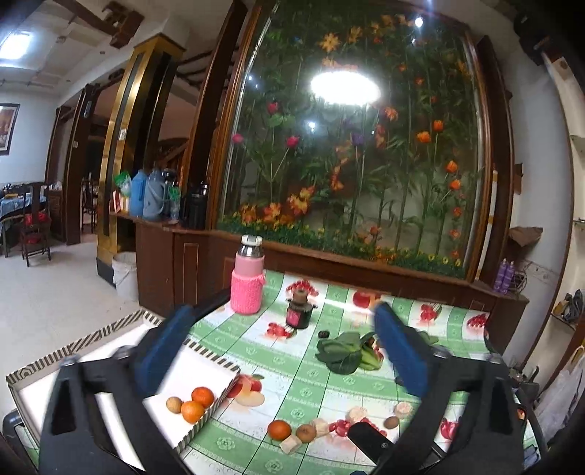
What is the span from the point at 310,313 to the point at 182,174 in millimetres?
1398

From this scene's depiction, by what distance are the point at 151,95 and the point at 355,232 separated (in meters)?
2.20

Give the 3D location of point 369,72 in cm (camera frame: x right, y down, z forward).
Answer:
(58.3, -110.4, 110.2)

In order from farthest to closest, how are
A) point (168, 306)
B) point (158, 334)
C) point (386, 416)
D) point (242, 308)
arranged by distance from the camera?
point (168, 306) > point (242, 308) > point (386, 416) > point (158, 334)

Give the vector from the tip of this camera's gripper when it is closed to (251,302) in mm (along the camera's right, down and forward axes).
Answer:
(-72, 114, 388)

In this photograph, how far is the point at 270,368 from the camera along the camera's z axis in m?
0.36

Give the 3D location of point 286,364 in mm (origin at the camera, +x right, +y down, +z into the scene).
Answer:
(8, 230, 372)

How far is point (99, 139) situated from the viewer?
9.812ft

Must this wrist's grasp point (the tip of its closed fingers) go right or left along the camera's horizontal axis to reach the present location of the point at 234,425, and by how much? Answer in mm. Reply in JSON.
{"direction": "left", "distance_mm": 63}

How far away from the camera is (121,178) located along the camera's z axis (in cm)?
146.1

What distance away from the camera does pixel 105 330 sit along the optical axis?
269mm

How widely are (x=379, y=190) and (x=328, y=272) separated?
0.58 meters

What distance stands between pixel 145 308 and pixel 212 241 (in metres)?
0.86

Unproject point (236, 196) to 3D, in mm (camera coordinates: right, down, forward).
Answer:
(-308, -289, 1485)

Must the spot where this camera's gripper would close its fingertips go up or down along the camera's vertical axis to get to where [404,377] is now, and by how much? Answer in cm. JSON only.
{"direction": "down", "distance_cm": 2.1}

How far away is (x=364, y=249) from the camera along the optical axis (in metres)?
1.31

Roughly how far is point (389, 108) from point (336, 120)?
0.37 m

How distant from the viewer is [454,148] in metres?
1.06

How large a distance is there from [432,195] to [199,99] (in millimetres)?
1744

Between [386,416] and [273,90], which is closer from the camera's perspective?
[386,416]

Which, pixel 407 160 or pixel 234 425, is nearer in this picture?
pixel 234 425

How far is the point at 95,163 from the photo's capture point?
3065mm

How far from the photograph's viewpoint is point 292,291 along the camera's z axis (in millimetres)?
649

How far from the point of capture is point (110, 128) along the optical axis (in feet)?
5.03

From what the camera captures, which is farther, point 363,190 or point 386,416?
point 363,190

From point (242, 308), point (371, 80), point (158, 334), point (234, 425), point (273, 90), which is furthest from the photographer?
point (273, 90)

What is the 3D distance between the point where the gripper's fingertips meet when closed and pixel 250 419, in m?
0.24
